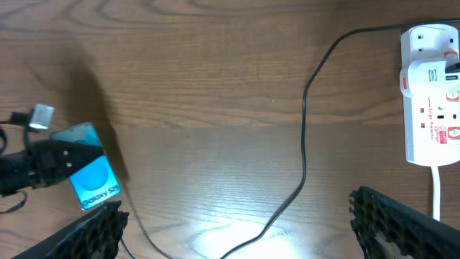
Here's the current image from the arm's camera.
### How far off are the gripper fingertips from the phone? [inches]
That's about 16.1 inches.

